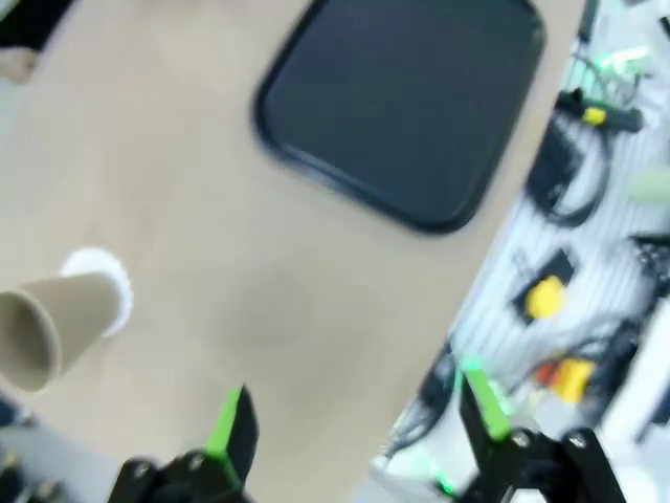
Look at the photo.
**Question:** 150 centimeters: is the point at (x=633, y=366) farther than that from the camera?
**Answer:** No

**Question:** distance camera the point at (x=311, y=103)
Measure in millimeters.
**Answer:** 366 millimeters from the camera.

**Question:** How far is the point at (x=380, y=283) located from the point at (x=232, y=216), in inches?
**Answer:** I get 6.6 inches.

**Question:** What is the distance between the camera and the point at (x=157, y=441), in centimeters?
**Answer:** That's 39.5 centimeters.

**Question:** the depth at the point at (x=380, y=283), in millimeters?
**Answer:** Depth: 402 millimeters.

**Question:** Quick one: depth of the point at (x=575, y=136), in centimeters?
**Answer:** It's 55.5 centimeters away.

